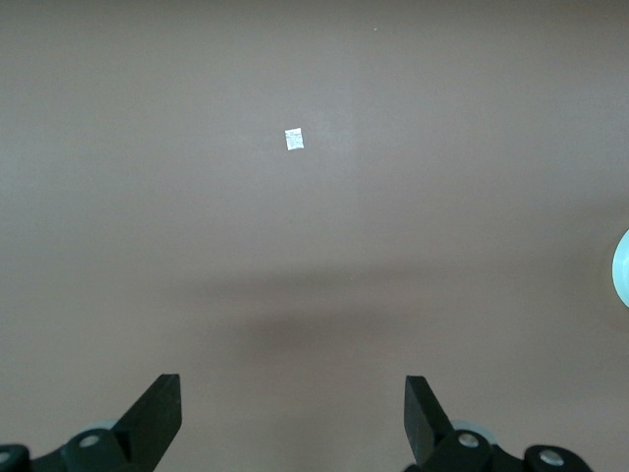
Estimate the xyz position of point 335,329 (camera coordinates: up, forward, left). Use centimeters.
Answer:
(-14.2, 60.6, -2.9)

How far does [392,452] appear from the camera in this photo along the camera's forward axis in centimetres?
63.7

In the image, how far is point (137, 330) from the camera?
1.965 ft

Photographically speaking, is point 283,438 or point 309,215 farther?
point 283,438

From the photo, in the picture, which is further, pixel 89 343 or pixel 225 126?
pixel 89 343

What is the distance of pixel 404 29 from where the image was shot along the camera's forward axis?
0.550m

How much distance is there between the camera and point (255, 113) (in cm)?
56.1

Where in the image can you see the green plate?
[621, 270]

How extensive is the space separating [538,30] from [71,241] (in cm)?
76.7

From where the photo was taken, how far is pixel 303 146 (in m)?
0.569

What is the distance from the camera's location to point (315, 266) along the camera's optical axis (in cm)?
59.2

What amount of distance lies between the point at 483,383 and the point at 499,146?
1.259 feet

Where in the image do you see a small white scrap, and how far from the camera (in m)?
(294, 140), 0.567 m

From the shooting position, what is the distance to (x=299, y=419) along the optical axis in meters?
0.625

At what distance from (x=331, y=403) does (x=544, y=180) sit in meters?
0.489

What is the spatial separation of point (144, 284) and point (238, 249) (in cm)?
15.7

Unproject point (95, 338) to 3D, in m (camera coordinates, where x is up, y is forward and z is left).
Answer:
(-0.156, 0.599, 0.352)

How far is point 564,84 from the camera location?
56.6 centimetres
